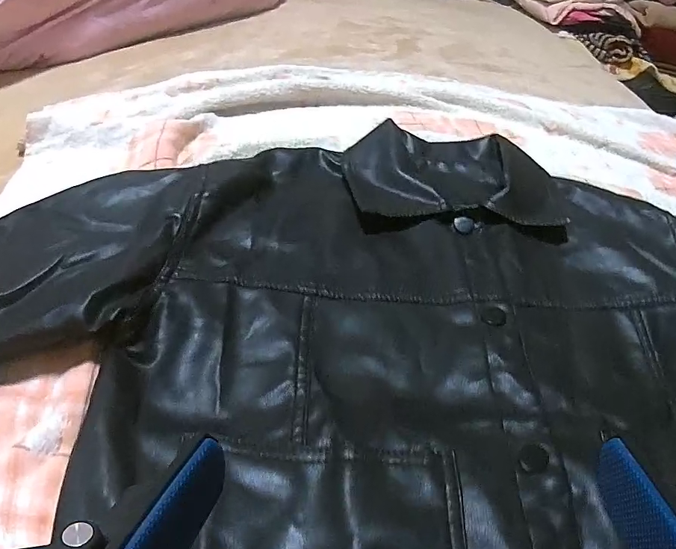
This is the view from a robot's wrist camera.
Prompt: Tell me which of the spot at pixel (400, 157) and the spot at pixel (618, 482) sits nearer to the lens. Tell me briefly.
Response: The spot at pixel (618, 482) sits closer.

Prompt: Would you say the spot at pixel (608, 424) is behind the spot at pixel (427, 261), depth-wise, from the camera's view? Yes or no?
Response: no

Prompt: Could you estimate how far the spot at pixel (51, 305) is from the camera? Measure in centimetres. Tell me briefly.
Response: Close to 24.5 centimeters.

